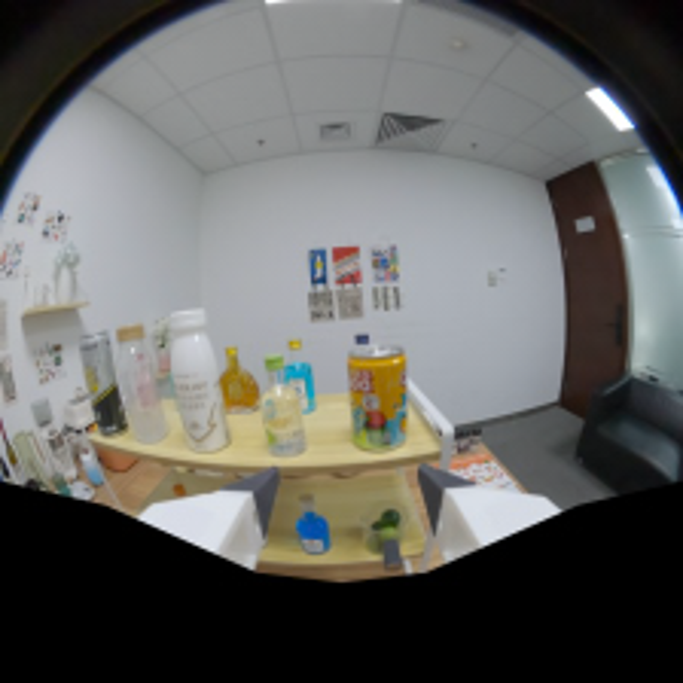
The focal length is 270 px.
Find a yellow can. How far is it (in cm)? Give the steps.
Pixel: (379, 391)
Endpoints: (353, 399), (405, 396)
Apparent span = √((405 - 353)² + (399 - 396)²) = 52 px
Real span ≈ 4.6 cm
Depth = focal length × real span / apparent span = 270 × 4.6 / 52 = 23.9 cm
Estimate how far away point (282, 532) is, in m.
0.306
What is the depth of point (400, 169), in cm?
186.3
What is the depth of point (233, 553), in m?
0.064
